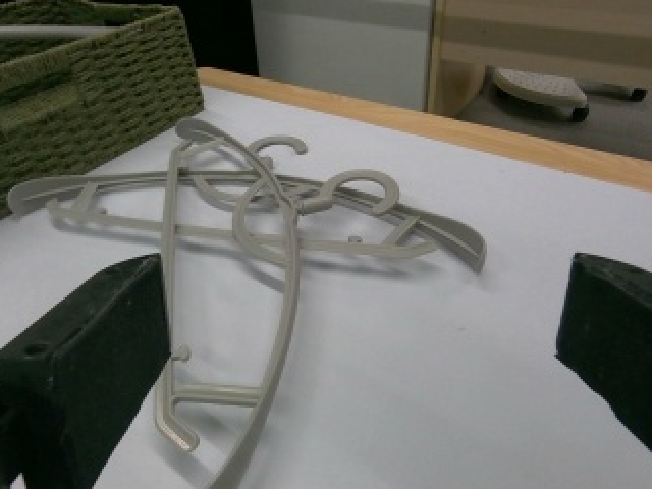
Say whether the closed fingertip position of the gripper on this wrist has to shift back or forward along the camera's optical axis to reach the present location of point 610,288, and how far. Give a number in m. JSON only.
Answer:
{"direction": "back", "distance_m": 0.031}

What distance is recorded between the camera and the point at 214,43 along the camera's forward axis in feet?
4.751

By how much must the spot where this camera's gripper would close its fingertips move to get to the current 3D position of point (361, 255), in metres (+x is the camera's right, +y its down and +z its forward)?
(0.019, 0.002, 0.227)

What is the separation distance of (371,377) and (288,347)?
2.05 inches

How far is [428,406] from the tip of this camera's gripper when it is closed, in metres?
0.162

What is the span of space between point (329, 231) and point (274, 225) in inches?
1.90

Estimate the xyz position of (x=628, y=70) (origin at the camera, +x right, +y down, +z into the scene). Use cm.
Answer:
(80.1, -46.1, 116.8)

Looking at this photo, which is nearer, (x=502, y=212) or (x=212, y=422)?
(x=212, y=422)

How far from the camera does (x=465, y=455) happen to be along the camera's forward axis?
22.2 centimetres

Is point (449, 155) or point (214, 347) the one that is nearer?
point (214, 347)

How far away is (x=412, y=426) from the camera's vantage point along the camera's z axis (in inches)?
9.26

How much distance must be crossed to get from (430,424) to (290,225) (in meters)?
0.169

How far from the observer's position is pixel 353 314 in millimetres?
296

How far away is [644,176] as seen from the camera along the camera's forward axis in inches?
16.25

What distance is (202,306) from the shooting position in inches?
12.17

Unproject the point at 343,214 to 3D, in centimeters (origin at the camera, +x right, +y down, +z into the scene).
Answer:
(1.5, -2.5, 37.9)

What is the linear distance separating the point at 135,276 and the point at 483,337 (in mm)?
241

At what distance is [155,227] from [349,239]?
0.522ft

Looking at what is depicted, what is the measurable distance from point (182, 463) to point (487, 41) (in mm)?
1424

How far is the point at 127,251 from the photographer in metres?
0.360

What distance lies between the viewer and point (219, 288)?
0.322 m

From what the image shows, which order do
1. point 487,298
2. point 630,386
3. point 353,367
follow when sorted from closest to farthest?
point 630,386 < point 353,367 < point 487,298

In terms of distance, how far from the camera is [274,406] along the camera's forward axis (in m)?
0.249

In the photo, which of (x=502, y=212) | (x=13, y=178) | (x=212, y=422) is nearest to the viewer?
(x=212, y=422)

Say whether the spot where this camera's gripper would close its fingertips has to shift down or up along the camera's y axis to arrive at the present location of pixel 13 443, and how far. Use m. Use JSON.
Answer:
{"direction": "down", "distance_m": 0.020}

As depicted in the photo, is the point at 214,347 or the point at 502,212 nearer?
the point at 214,347

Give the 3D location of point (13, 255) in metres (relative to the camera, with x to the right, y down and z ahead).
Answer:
(-0.261, 0.009, 0.364)
